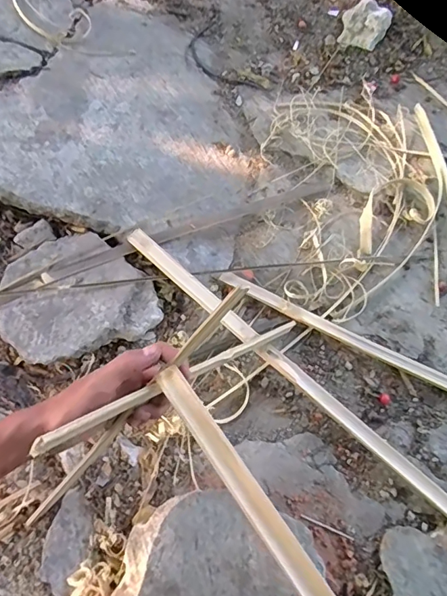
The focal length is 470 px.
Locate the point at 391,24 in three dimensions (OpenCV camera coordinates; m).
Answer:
(0.344, -0.561, 0.950)

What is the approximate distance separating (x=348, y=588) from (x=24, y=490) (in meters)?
0.419

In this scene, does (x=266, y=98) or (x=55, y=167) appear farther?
(x=266, y=98)

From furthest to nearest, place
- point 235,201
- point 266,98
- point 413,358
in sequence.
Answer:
1. point 266,98
2. point 235,201
3. point 413,358

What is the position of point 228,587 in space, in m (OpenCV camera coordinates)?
(0.005, 0.315, 0.507)

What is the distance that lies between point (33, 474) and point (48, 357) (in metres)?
0.152

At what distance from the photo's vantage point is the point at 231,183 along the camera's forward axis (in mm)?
810

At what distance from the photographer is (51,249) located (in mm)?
712

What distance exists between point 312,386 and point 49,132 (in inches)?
23.03

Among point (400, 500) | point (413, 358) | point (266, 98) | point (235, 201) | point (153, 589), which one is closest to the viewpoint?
point (153, 589)

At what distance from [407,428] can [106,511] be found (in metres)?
0.414

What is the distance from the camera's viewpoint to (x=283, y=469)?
23.93 inches

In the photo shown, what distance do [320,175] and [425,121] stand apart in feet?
0.744

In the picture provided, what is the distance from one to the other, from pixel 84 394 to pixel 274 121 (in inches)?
25.52

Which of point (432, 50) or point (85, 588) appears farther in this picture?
point (432, 50)

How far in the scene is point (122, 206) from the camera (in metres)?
0.743

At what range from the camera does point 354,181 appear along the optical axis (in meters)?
0.807

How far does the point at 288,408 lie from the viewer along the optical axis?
25.60 inches

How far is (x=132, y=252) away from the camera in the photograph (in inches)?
28.09

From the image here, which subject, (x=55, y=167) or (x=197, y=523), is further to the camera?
(x=55, y=167)

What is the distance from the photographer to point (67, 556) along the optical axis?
0.559 m

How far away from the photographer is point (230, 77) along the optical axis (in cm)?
91.9

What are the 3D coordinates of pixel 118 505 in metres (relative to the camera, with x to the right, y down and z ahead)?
(-0.131, 0.260, 0.584)
